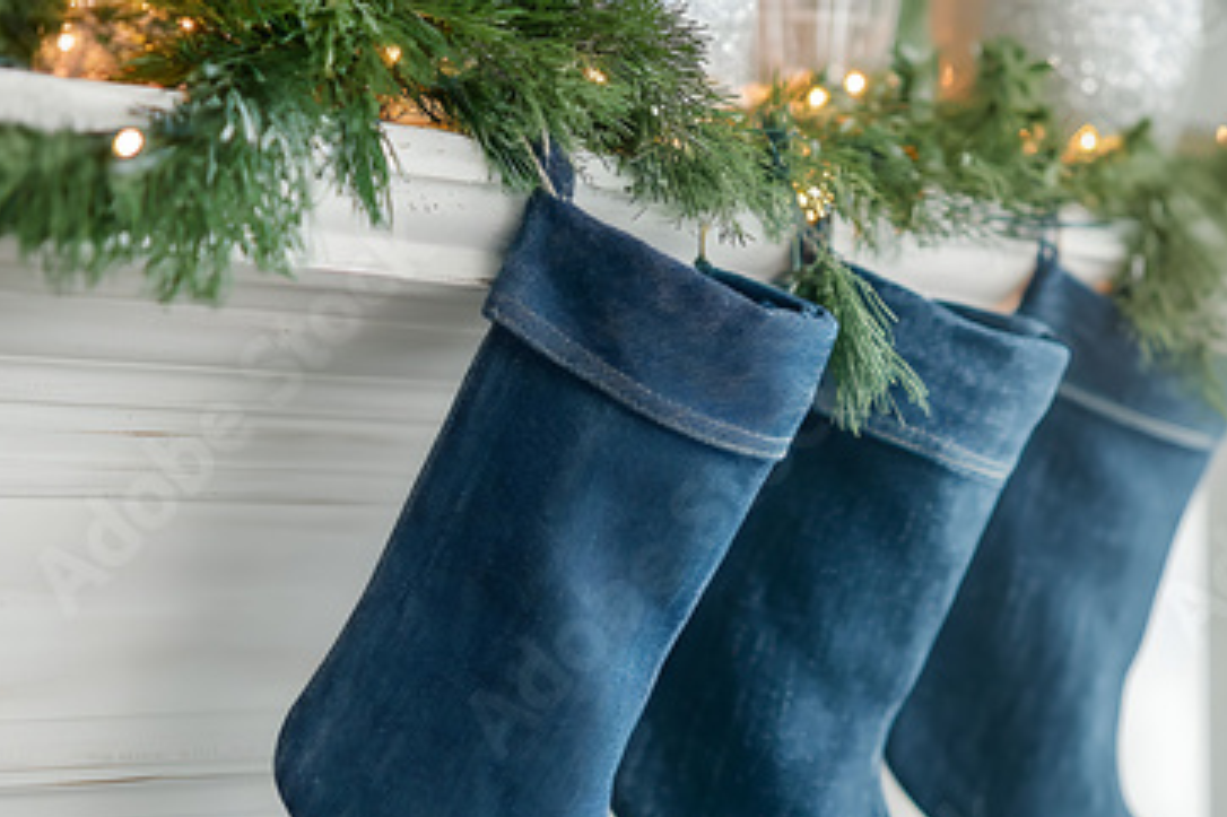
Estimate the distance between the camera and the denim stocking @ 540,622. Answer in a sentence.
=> It's roughly 118.5 centimeters from the lens.
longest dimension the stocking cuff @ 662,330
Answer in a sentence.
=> I'd say 17.7 centimeters.
